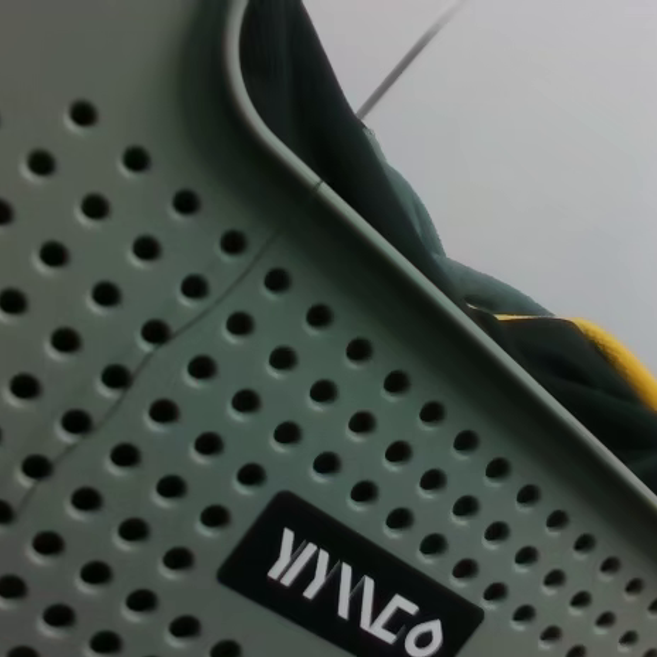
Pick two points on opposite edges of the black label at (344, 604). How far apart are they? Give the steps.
Actual span: about 2.0 cm
Edge pixels: (325, 638), (379, 548)
Span in the image = sqrt((379 - 325)^2 + (638 - 548)^2) = 105 px
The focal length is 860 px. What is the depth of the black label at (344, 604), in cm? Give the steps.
Depth = focal length * actual span / span in the image = 860 * 2.0 / 105 = 16.4 cm
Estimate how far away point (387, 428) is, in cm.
15.9
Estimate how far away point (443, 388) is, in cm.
16.0
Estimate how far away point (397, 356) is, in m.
0.156
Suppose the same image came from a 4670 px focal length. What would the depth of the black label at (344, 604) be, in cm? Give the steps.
Depth = focal length * actual span / span in the image = 4670 * 2.0 / 105 = 89.0 cm
